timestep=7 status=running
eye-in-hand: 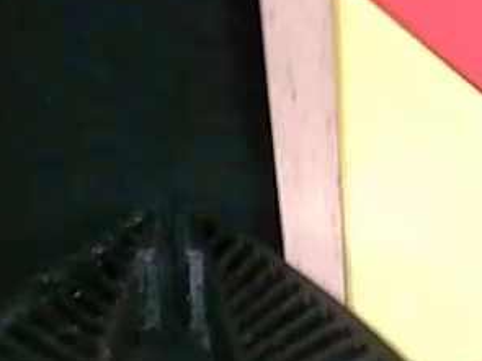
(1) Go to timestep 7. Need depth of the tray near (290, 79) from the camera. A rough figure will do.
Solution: The camera is separated from the tray near (290, 79) by 12 cm.
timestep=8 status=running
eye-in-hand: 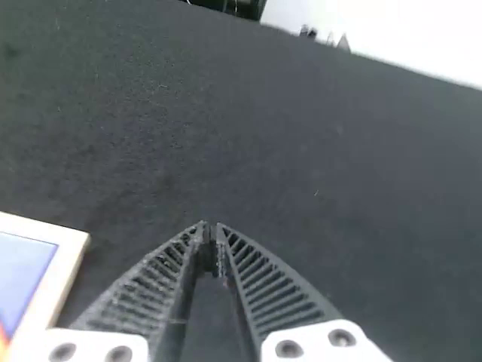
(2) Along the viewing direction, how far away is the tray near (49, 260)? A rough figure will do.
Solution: The camera is separated from the tray near (49, 260) by 18 cm.
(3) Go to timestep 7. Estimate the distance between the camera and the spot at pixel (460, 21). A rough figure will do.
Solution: The image puts the spot at pixel (460, 21) at a depth of 11 cm.
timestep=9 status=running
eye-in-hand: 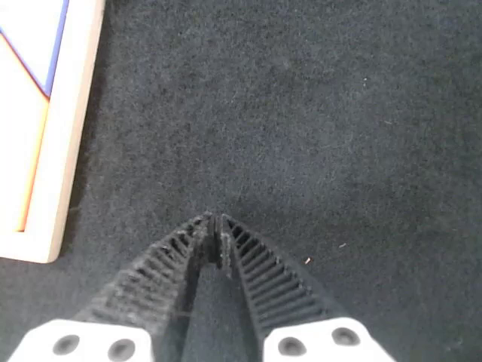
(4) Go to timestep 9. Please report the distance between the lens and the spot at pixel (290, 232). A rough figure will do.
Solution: The z-distance from the camera to the spot at pixel (290, 232) is 14 cm.
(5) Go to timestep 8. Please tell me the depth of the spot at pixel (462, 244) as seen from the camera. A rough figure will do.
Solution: Measured from the camera, the spot at pixel (462, 244) is 23 cm away.
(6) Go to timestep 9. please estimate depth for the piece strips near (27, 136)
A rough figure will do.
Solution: The piece strips near (27, 136) appear at a camera distance of 14 cm.
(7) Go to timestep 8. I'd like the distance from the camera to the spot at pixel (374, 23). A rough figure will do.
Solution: The camera depth at the spot at pixel (374, 23) is 90 cm.
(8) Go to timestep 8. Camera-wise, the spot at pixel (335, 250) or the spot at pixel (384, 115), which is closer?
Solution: Of the spot at pixel (384, 115) and the spot at pixel (335, 250), the one nearer the lens is the spot at pixel (335, 250).
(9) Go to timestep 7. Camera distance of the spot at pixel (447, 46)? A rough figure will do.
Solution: Looking through the camera, the spot at pixel (447, 46) is about 11 cm away.
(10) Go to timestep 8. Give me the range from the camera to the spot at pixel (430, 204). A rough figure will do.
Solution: Seen from the camera, the spot at pixel (430, 204) lies at a depth of 25 cm.
